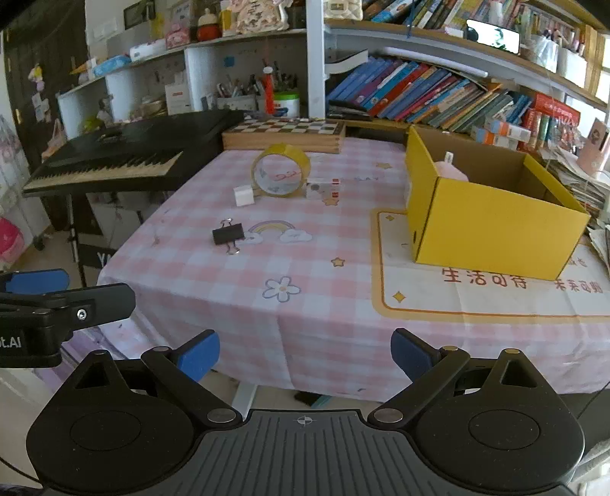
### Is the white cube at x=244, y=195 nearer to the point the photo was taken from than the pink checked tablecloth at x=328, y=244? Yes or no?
no

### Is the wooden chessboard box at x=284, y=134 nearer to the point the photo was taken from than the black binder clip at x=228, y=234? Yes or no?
no

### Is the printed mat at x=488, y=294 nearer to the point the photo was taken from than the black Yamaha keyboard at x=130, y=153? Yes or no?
yes

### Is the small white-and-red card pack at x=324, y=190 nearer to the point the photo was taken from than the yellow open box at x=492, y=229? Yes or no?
no

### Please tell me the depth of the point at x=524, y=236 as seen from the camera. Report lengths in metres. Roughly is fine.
about 0.27m

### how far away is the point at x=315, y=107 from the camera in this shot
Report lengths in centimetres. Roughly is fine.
about 68cm

